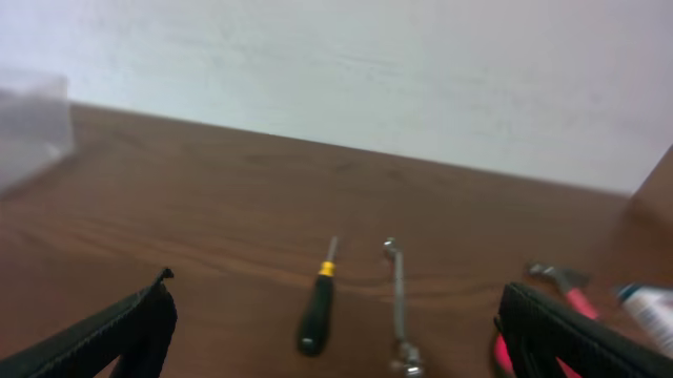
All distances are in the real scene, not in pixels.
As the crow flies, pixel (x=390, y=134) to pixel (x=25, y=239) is 0.506 m.
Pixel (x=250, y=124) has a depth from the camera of 0.613 m.
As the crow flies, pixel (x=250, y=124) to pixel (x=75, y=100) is 0.321 m.
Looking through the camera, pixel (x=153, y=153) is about 0.496 m away.
